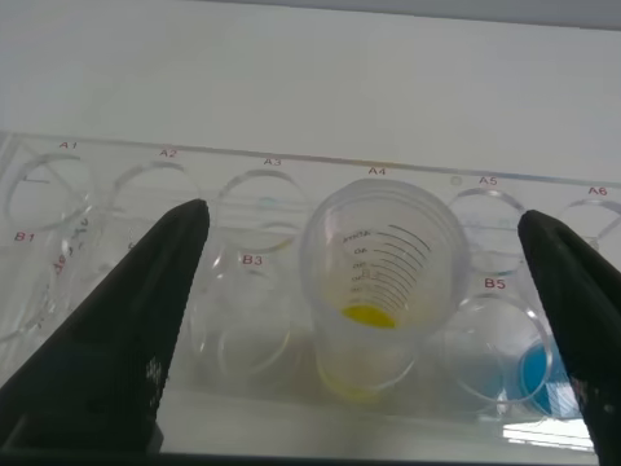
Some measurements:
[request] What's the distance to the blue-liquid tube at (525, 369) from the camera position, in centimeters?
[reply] 14.7
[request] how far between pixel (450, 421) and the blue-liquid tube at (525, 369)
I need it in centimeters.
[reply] 4.1
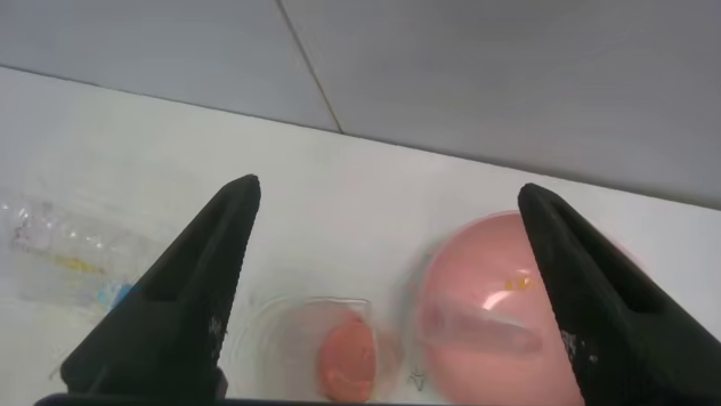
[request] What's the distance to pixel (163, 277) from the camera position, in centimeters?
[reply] 8.1
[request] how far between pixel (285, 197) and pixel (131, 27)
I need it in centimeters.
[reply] 22.5
